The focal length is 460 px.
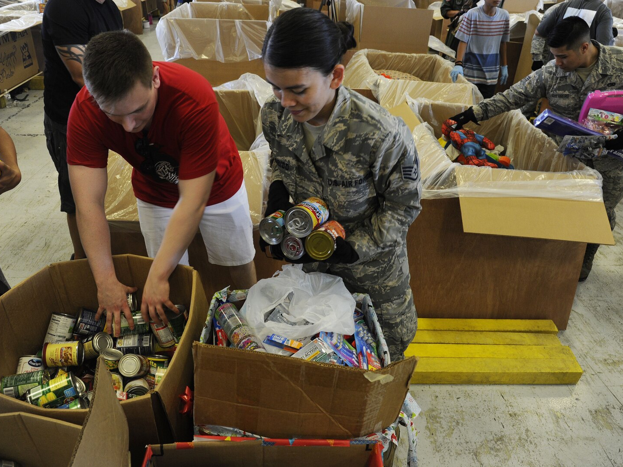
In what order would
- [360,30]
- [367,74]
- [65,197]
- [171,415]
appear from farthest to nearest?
[360,30]
[367,74]
[65,197]
[171,415]

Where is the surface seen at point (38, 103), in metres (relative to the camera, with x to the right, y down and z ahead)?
(-2.95, -1.40, 4.93)

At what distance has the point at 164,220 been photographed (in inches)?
67.6

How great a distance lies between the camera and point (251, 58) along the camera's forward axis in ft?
13.7

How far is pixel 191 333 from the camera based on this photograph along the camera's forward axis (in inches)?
47.7

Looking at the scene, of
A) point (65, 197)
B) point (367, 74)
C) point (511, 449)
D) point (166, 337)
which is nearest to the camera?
point (166, 337)

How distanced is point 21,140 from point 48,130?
7.95 feet

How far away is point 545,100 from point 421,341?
3.32 meters

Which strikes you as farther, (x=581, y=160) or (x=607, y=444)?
(x=581, y=160)

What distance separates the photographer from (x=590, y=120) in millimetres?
2372

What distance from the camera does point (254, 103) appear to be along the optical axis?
3.07 m

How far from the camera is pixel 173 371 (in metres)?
1.07

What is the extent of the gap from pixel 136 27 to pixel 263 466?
8.21 m

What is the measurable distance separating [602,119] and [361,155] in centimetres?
184

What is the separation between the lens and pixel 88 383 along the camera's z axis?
1.28 meters

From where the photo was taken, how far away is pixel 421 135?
2.37 metres

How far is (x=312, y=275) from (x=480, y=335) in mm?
1358

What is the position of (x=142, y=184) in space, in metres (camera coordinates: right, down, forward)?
(-0.61, -0.18, 1.65)

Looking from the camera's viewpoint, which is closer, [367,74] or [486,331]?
[486,331]

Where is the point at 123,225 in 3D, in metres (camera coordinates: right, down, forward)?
(-0.89, -0.04, 2.17)

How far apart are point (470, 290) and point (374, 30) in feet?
10.1

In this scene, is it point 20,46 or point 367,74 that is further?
point 20,46

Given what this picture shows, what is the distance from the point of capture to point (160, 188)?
5.33 ft
